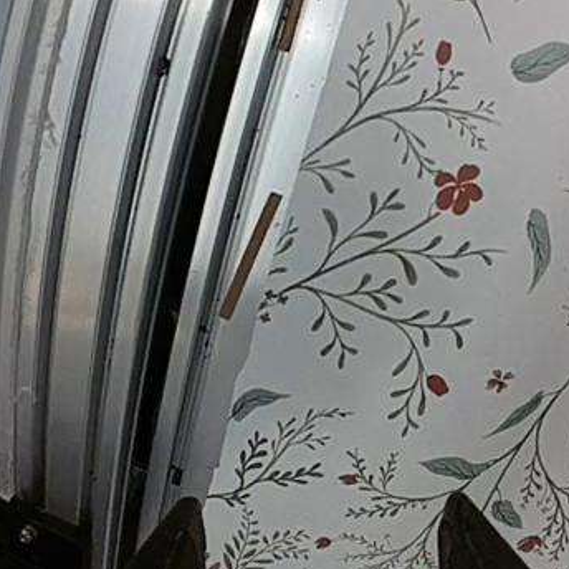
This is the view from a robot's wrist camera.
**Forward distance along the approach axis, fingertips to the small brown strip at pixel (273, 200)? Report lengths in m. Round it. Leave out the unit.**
0.13

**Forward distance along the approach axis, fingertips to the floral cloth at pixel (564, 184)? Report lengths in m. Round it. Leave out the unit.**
0.12

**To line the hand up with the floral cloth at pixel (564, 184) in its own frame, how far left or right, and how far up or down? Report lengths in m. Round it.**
right by 0.09 and up by 0.02

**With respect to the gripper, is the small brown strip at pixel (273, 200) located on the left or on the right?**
left

